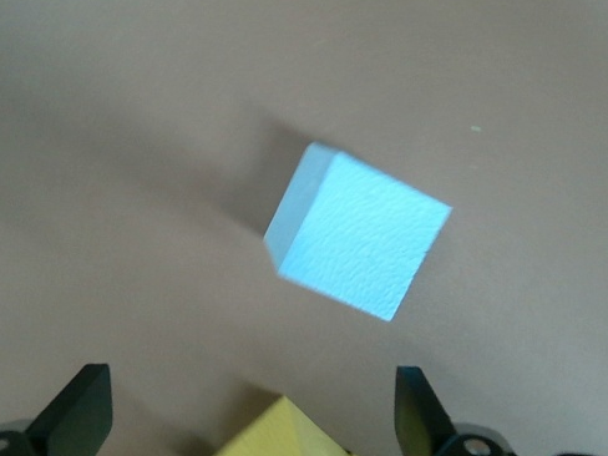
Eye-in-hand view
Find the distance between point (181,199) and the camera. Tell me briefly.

The camera depth at point (181,199) is 25.7 cm.

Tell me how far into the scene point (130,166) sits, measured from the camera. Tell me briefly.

The camera depth at point (130,166) is 24.8 cm.

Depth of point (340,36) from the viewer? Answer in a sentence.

As far as I can tell, point (340,36) is 25.3 cm from the camera.

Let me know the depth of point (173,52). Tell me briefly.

Point (173,52) has a depth from the camera of 24.0 cm.

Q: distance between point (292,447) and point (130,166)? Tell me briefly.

The straight-line distance between point (292,447) and point (130,166) is 17.1 cm.

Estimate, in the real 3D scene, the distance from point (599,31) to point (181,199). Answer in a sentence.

Taking depth into account, point (599,31) and point (181,199) are 25.6 cm apart.

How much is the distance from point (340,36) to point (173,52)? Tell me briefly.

The straight-line distance between point (340,36) and point (173,52) is 8.8 cm.

